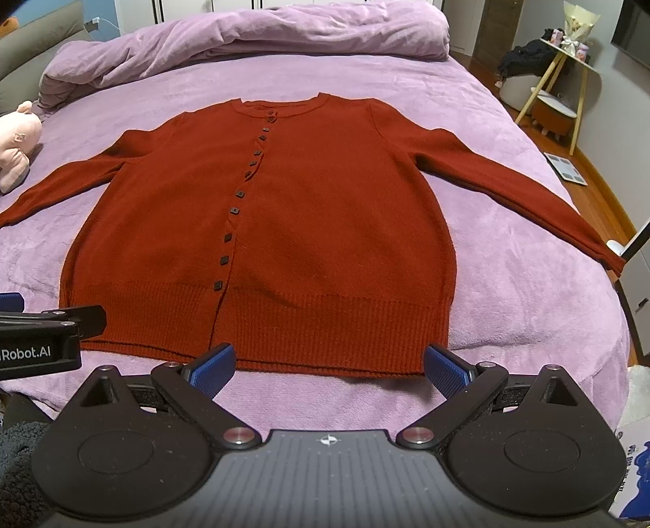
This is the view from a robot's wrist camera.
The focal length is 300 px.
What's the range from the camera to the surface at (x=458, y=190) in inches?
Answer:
14.7
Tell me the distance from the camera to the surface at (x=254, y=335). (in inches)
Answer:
10.3
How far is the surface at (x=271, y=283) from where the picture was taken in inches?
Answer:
11.1
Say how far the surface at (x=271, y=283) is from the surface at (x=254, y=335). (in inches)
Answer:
2.0
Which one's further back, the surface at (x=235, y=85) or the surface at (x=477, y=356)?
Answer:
surface at (x=235, y=85)
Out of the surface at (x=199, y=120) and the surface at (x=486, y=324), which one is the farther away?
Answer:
surface at (x=199, y=120)
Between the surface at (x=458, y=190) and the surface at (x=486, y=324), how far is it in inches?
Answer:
7.8
